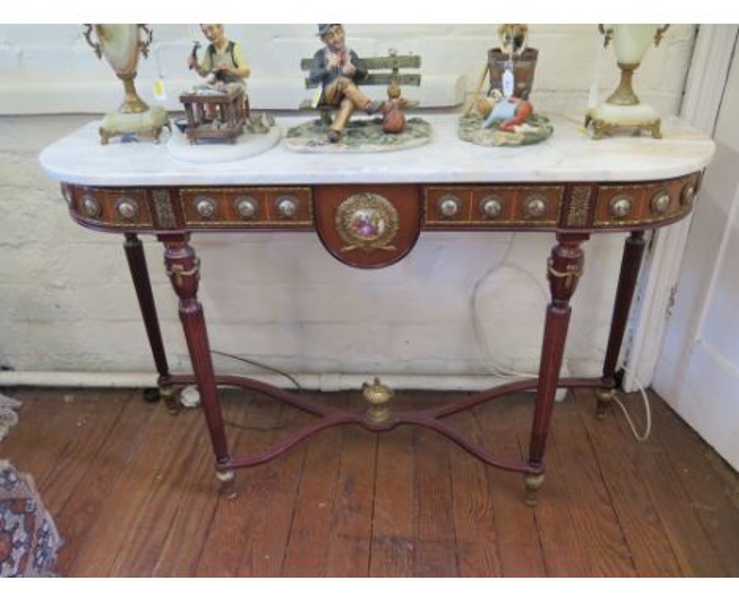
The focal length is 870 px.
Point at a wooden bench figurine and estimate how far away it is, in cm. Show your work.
Position in the image: (348, 78)
Edge pixels: (300, 67), (408, 103)
Size in pixels = √((408 - 300)² + (103 - 67)²) = 114 px
Physical size ≈ 22.7 cm
Distance = focal length · physical size / size in pixels = 870 · 22.7 / 114 = 173.2 cm
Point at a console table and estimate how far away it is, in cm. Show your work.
Position in the image: (382, 234)
Edge pixels: (75, 220), (690, 205)
Size in pixels = √((690 - 75)² + (220 - 205)²) = 615 px
Physical size ≈ 118.1 cm
Distance = focal length · physical size / size in pixels = 870 · 118.1 / 615 = 167.1 cm
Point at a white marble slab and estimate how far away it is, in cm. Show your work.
Position in the image: (395, 166)
Edge pixels: (45, 166), (712, 152)
Size in pixels = √((712 - 45)² + (166 - 152)²) = 667 px
Physical size ≈ 127.1 cm
Distance = focal length · physical size / size in pixels = 870 · 127.1 / 667 = 165.8 cm
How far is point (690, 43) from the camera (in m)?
1.96
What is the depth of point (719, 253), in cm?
208.6
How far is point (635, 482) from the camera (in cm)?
210.1
